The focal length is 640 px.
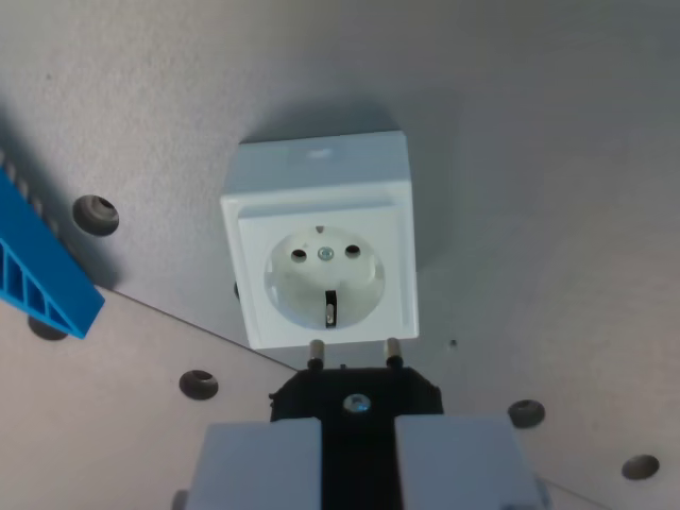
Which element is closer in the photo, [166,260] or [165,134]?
[165,134]

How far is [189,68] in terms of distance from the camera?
0.743 feet

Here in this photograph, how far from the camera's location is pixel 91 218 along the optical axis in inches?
10.17

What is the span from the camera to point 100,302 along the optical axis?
26.5 cm

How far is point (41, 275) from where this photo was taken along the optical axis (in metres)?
0.238

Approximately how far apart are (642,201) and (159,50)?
19.0cm

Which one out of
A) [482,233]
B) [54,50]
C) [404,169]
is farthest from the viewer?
[482,233]

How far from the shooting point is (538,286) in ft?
0.875

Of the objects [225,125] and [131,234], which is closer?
[225,125]

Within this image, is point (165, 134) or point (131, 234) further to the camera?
point (131, 234)

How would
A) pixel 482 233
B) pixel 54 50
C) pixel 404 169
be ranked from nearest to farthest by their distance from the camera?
pixel 404 169, pixel 54 50, pixel 482 233

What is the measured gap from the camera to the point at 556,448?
31.2 cm

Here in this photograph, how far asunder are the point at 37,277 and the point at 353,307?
0.118 meters

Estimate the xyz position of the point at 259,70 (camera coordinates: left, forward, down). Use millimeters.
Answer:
(29, 226, -70)

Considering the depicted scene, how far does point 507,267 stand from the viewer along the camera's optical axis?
10.32 inches

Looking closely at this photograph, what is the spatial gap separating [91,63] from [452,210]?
144mm

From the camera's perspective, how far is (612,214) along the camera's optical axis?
0.250 m

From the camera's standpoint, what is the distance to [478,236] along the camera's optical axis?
255 mm

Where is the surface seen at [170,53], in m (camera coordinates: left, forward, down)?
(0.060, 0.224, -0.075)

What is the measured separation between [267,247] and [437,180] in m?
0.077

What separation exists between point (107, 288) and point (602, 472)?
0.836 feet

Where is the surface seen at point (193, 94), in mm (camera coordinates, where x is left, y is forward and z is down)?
(54, 231, -63)

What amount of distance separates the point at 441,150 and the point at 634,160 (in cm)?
7.3
